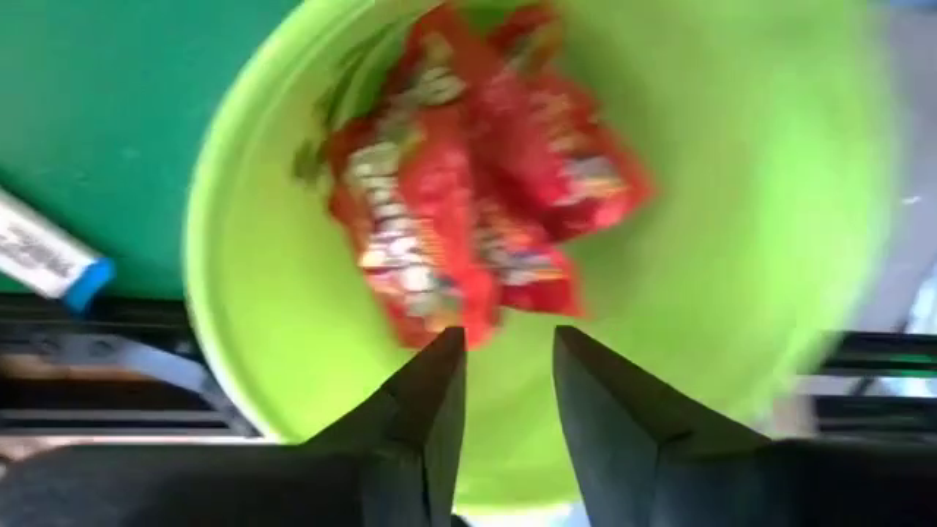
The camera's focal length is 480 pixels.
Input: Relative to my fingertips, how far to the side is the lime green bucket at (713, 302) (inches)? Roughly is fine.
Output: right by 2
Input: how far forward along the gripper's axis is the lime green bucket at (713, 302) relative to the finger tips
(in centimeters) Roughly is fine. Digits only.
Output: 3
